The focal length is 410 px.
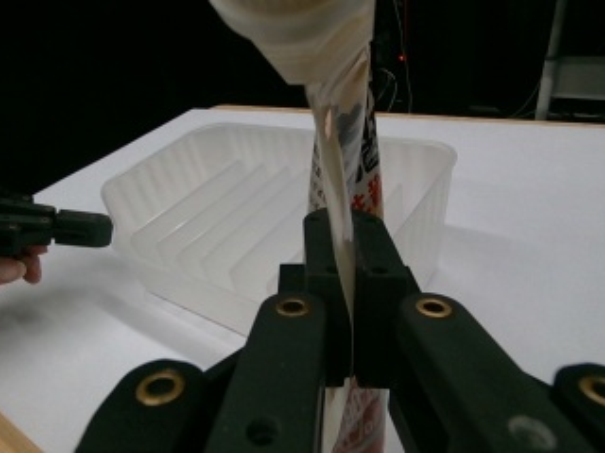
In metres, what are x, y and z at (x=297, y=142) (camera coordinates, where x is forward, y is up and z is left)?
(0.325, 0.067, 0.004)

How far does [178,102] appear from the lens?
1.350 metres

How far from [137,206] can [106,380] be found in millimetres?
129

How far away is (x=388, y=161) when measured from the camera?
0.948 ft

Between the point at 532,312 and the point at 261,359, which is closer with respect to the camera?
the point at 261,359

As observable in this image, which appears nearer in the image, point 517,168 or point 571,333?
point 571,333

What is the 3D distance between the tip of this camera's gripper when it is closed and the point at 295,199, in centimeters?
21.6

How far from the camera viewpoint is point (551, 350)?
9.15 inches

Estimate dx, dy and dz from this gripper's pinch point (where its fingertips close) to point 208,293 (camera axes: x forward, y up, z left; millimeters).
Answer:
(147, -34, 68)

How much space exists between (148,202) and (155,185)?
0.016 meters

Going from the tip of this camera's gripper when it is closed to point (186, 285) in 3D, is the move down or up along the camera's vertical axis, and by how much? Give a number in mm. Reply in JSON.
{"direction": "down", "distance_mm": 31}

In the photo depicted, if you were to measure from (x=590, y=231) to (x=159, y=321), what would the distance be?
1.083 feet

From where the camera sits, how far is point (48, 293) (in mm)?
357

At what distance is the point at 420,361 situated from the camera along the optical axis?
0.210 ft

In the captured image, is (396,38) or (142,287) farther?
(396,38)

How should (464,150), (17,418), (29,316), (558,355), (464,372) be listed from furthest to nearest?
1. (464,150)
2. (29,316)
3. (17,418)
4. (558,355)
5. (464,372)

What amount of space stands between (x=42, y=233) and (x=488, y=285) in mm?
313

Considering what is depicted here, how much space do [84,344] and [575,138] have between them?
0.492 m

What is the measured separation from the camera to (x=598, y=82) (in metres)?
1.392

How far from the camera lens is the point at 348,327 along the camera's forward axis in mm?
81

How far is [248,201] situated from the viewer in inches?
13.15

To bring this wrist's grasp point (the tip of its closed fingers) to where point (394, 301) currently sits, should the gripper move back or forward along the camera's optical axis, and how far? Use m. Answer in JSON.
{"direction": "back", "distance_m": 0.032}

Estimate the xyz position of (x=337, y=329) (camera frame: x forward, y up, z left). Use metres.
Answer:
(0.081, -0.020, -0.007)

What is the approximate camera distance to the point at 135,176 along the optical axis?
0.322m

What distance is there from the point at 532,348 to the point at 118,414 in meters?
0.244

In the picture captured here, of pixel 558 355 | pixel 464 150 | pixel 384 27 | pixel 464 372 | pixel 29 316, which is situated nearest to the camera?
pixel 464 372

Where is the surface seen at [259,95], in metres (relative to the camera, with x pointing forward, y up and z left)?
(1.553, 0.497, 0.161)
